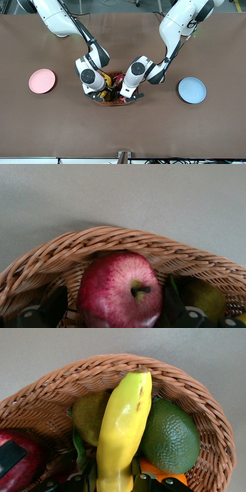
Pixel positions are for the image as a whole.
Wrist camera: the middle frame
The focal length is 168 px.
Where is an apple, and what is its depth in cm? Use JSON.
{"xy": [119, 299], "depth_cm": 12.3}
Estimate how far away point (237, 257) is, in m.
0.249
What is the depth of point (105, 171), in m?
0.192
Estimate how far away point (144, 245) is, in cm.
14.7
